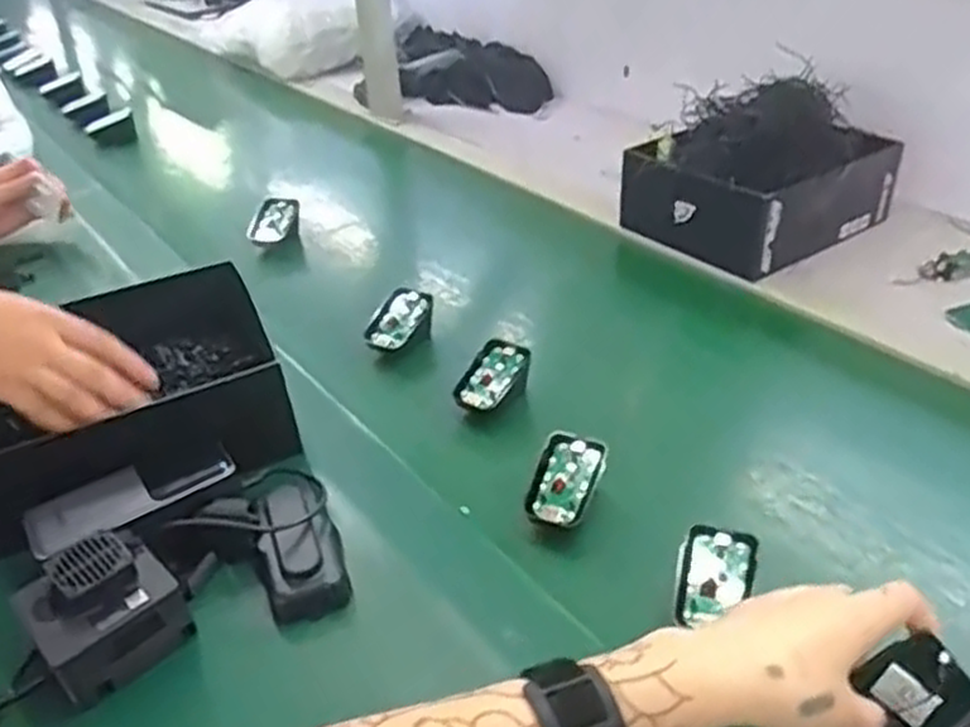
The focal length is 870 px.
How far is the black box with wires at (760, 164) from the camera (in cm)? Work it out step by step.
Opposite edges: (631, 231), (857, 129)
Actual size ≈ 26.5 cm
Apparent size = √((857 − 631)² + (231 − 129)²) = 248 px
Depth = focal length × actual size / apparent size = 870 × 26.5 / 248 = 93.0 cm
